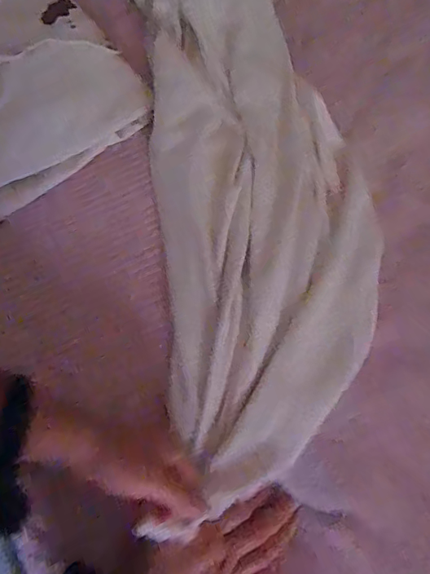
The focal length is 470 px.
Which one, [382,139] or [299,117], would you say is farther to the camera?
[382,139]

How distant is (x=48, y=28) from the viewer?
0.563 meters

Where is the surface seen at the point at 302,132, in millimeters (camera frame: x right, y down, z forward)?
(105, -192, 564)

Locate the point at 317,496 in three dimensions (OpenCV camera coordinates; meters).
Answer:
(0.093, 0.195, 0.501)

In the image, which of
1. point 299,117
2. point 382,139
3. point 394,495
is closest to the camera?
point 394,495

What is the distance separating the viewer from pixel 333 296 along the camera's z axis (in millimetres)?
521

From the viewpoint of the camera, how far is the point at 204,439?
47.1cm

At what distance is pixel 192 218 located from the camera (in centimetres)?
54.1

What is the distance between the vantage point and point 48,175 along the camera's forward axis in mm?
545

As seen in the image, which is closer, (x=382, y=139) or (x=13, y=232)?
(x=13, y=232)

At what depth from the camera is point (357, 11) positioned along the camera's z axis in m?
0.685

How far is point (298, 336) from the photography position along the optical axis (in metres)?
0.506

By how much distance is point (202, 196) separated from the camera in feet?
1.768

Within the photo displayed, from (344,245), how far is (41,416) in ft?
1.181

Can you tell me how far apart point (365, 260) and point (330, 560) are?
28.9 cm

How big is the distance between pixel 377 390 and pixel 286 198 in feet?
0.734

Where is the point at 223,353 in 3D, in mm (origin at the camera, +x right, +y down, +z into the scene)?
(6, 63, 501)

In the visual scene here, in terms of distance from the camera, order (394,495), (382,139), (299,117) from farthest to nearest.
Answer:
(382,139) > (299,117) > (394,495)

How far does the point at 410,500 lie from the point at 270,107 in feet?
1.454

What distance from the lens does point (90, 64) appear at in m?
0.568

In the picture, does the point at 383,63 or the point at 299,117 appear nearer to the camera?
the point at 299,117

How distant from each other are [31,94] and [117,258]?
24.3 cm

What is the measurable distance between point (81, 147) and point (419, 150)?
1.453 ft
